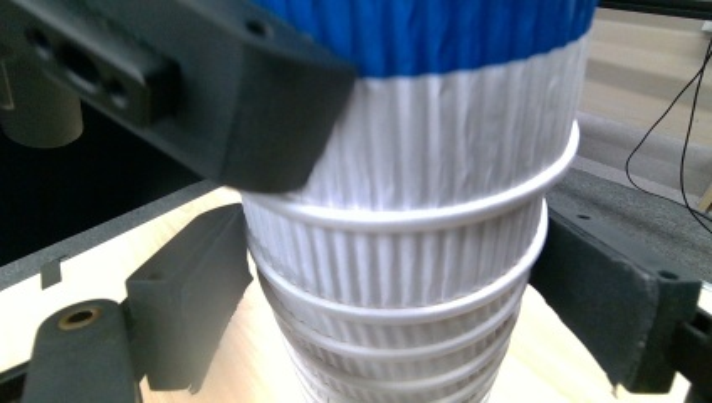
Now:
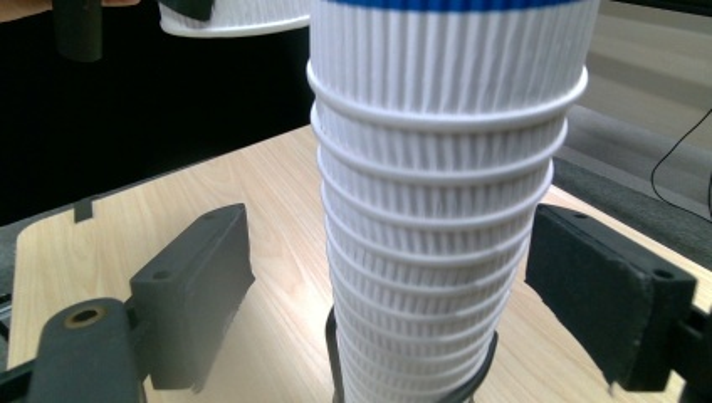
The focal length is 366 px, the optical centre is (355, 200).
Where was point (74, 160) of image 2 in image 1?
[45, 203]
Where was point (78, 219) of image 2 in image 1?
[45, 284]
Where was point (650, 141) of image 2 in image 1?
[622, 132]
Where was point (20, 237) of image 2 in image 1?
out of view
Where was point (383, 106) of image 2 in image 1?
[321, 292]
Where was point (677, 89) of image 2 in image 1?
[642, 81]
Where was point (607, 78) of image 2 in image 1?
hidden
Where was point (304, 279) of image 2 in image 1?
hidden
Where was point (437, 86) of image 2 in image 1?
[375, 280]
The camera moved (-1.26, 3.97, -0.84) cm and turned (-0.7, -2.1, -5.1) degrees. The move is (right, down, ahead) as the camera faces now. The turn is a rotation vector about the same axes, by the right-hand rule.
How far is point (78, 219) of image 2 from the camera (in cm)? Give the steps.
Match in image 1: (45, 284)
Lens distortion: small
With the camera's turn undone = (45, 284) rotated by (0.7, 2.1, 5.1) degrees = (62, 251)
Parallax in y = 251 − 219 = 32 px
Pixels from centre = 251 − 200 = 51 px
Depth = (focal length × move down − pixels from centre × move ahead) / parallax = (366 × 3.97 − 51 × (-0.84)) / 32 = (1453.02 − (-42.84)) / 32 = 1495.86 / 32 = 46.7 cm
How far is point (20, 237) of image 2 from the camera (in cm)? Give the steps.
Match in image 1: out of view, so can't triangulate
Depth ≈ 44.8 cm
